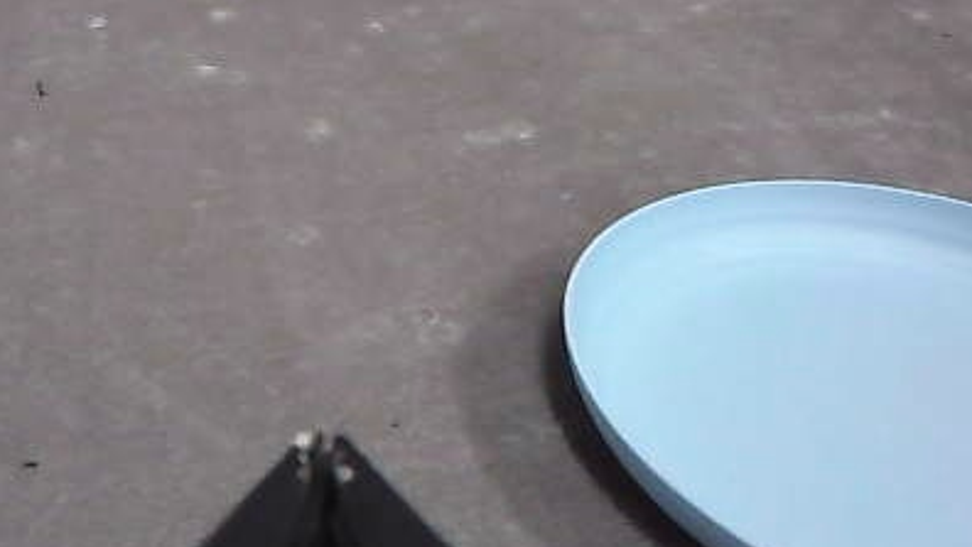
Question: How far is the plate @ 860,393 from my fingertips in centimeters? A rough figure will do.
Answer: 25

